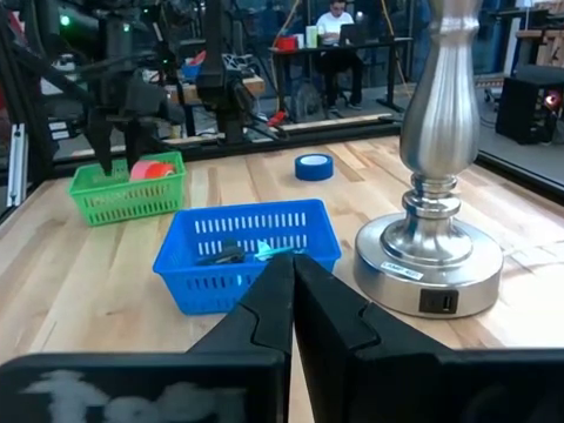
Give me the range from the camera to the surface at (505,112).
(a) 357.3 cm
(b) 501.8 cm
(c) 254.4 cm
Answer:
(a) 357.3 cm
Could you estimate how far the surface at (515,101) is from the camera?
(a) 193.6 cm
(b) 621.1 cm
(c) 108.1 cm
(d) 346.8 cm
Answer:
(d) 346.8 cm
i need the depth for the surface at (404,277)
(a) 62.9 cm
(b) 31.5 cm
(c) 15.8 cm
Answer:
(b) 31.5 cm
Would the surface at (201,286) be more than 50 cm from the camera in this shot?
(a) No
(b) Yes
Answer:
(a) No
